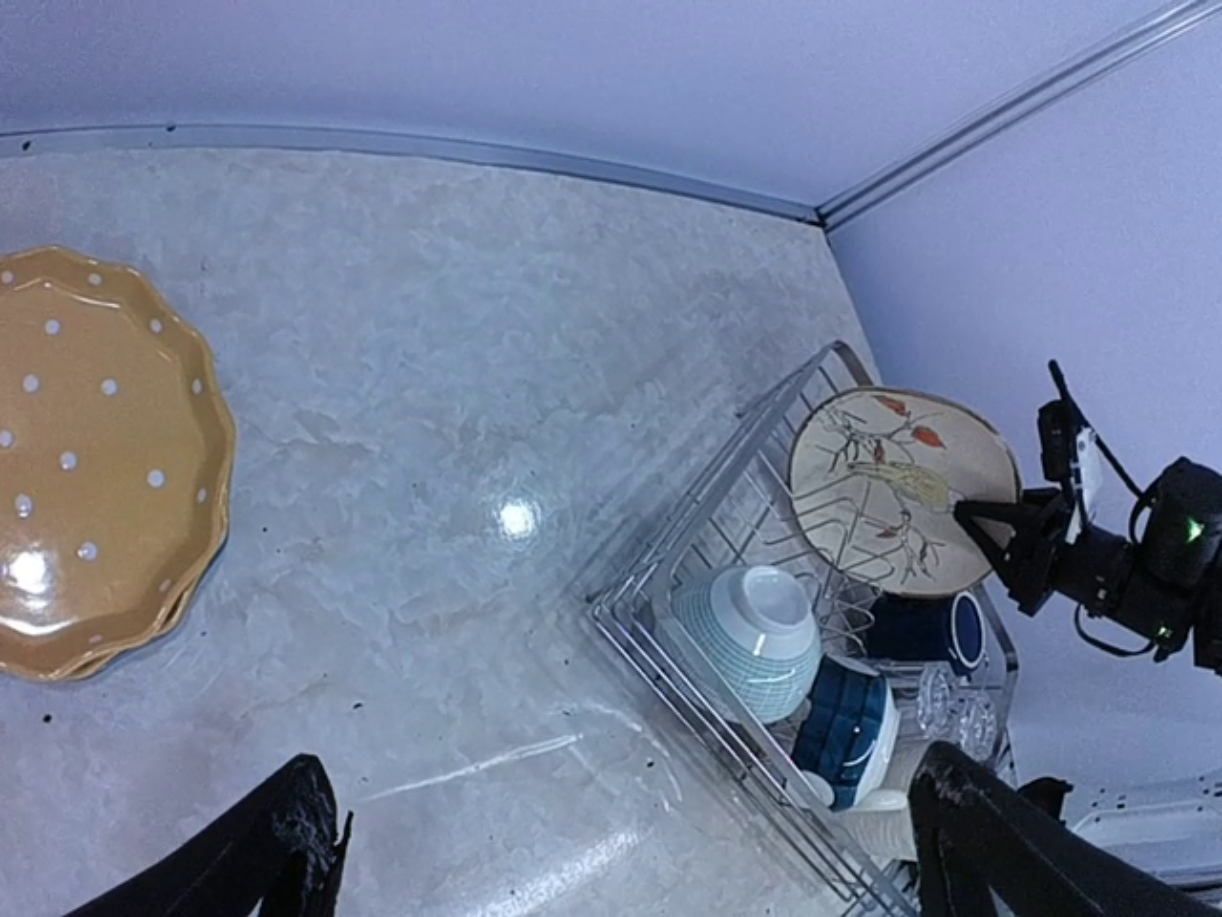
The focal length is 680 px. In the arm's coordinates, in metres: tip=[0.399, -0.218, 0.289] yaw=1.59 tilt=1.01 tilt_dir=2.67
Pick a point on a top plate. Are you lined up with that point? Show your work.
Top plate: pixel (117, 425)
Where the gripper would land if lowered straight down: (292, 731)
Gap right in the image ≈ -0.111 m
Gap up in the image ≈ 0.126 m
Image right, in the arm's axes = (cos(yaw), sin(yaw)) = (cos(1.59), sin(1.59)) = (-0.019, 1.000)
Image up, in the arm's axes = (-sin(yaw), cos(yaw)) = (-1.000, -0.019)
Move = gap right × image right + gap up × image up = -0.111 × (-0.019, 1.000) + 0.126 × (-1.000, -0.019) = (-0.124, -0.113) m
Target = tip + move = (0.399, -0.218) + (-0.124, -0.113) = (0.275, -0.331) m
Length of the move = √((-0.124)² + (-0.113)²) = 0.168 m
Lined up (within 0.02 m)? 0.168 ≥ 0.02, so no
